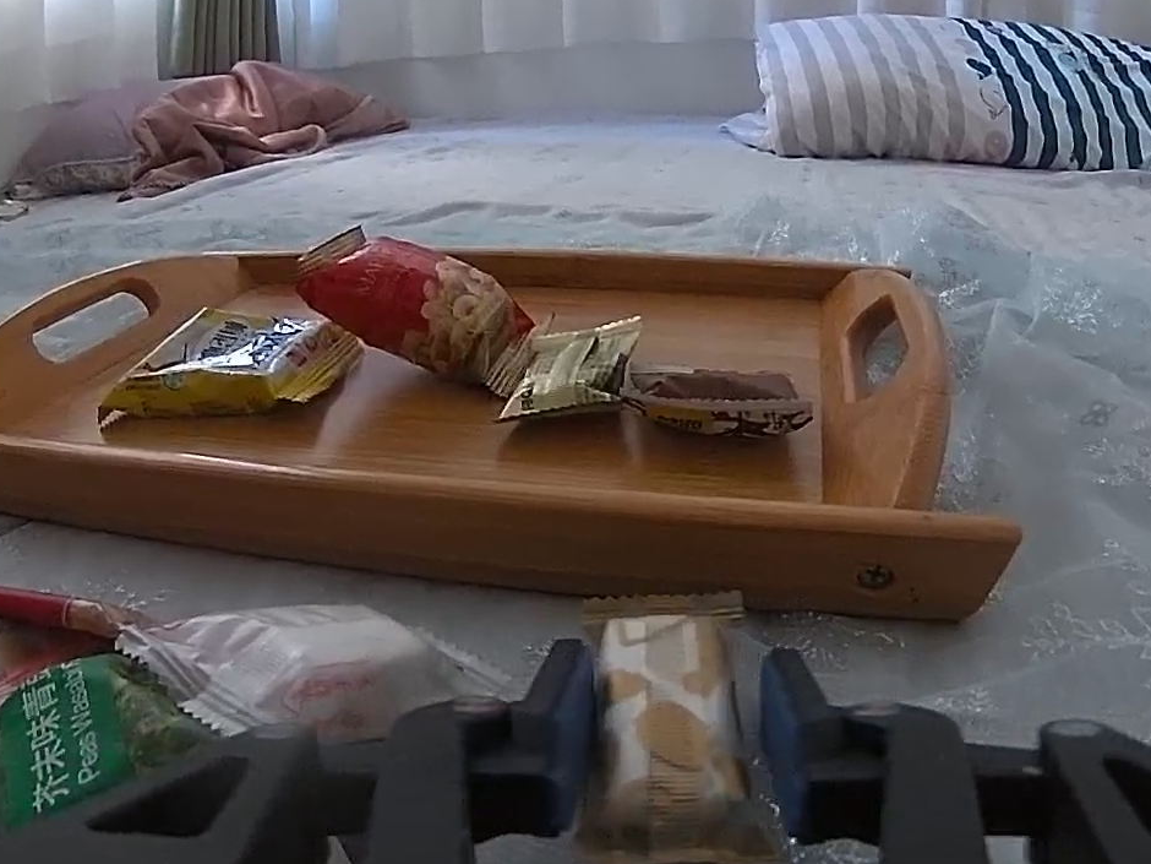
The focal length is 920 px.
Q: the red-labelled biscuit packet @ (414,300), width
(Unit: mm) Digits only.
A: 39
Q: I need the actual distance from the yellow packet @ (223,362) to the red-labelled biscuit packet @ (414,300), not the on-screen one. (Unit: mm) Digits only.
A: 75
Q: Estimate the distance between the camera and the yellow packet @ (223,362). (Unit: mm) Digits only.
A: 296
